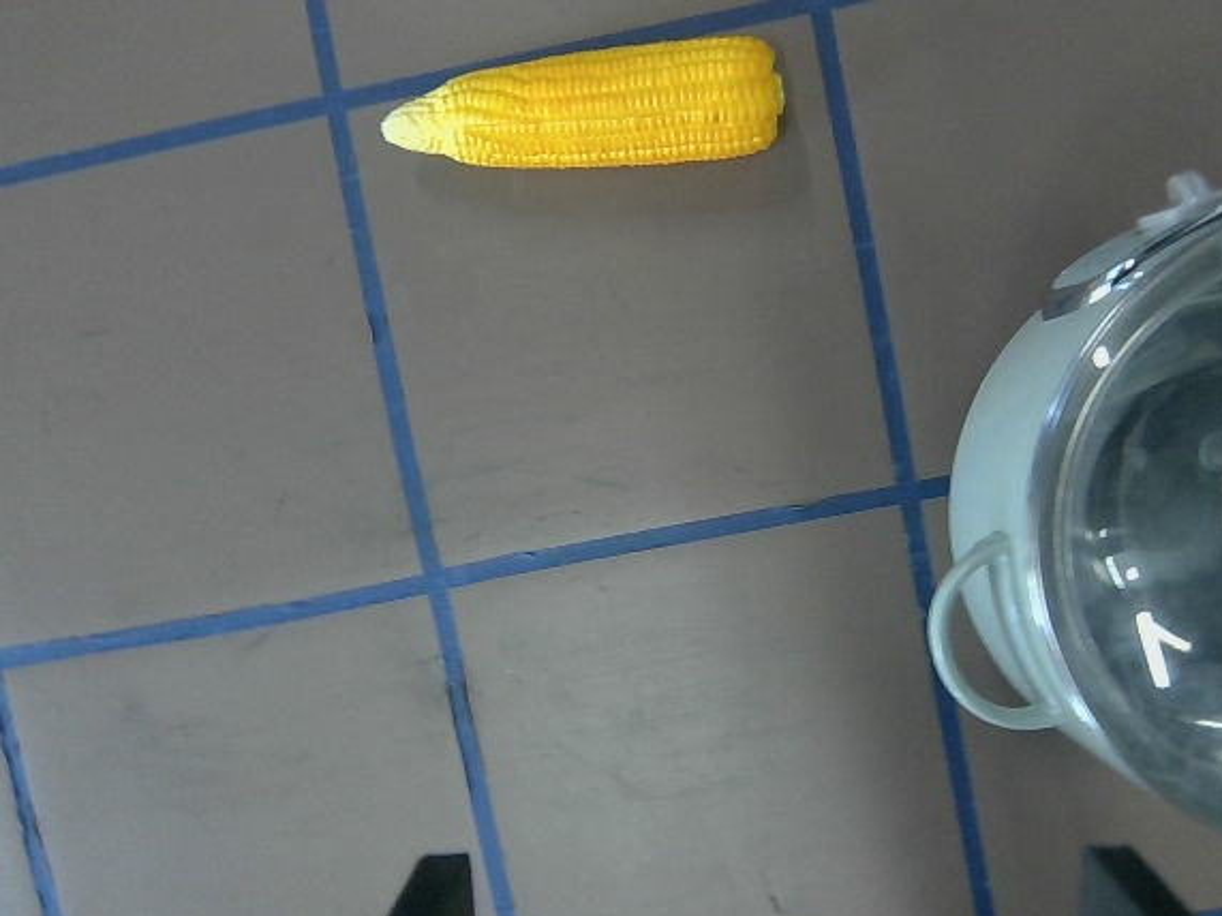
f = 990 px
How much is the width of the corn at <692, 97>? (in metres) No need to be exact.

Something like 0.05 metres.

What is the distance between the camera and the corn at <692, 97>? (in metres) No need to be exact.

Estimated at 0.44 metres.

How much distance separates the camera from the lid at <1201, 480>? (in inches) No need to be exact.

Its depth is about 17 inches.

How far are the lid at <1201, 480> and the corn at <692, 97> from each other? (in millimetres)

283 millimetres

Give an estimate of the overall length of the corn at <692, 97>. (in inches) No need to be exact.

close to 7 inches

